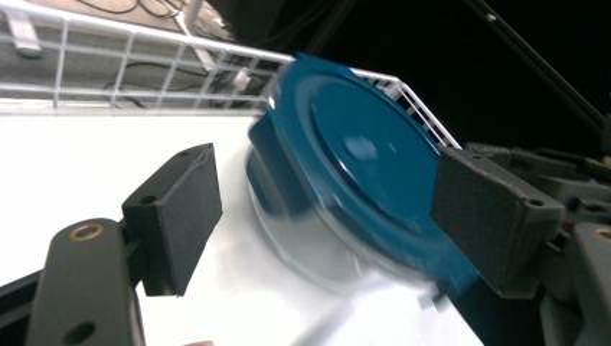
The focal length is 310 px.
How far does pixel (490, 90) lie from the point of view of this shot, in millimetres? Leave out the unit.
986
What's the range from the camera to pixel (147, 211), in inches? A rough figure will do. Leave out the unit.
3
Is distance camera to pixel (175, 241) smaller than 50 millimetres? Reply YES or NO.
NO
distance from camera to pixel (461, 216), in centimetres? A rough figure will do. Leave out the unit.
10
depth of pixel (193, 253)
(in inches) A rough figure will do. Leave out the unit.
4
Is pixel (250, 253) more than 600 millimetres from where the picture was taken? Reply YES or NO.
NO
